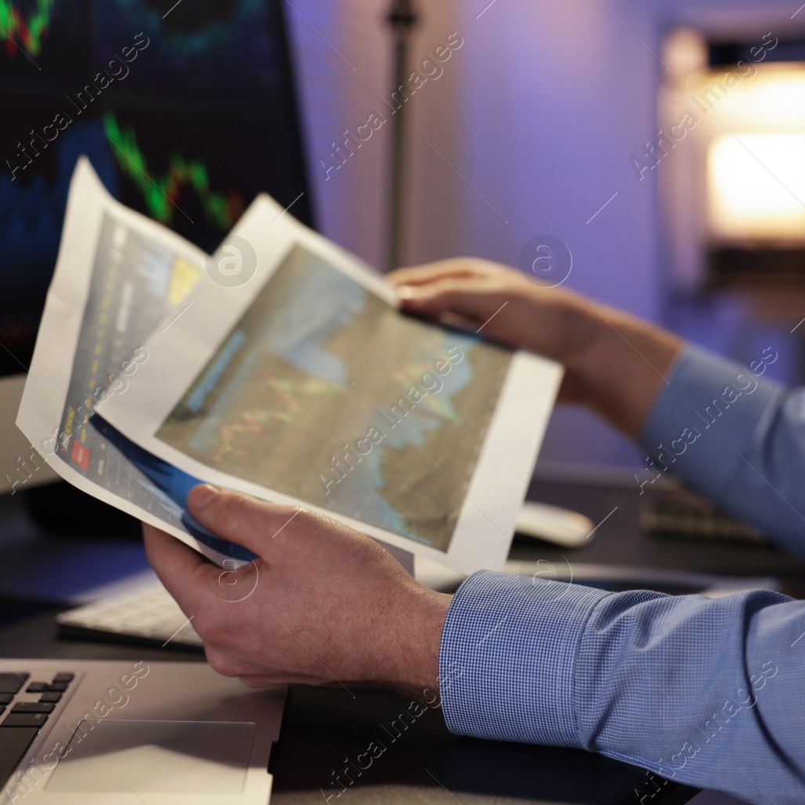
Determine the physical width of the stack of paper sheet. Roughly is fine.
about 0.20 m
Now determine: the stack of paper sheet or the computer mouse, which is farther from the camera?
the computer mouse
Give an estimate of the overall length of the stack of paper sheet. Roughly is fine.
about 0.30 m
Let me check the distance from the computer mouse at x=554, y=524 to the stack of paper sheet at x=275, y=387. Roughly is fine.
about 0.28 m
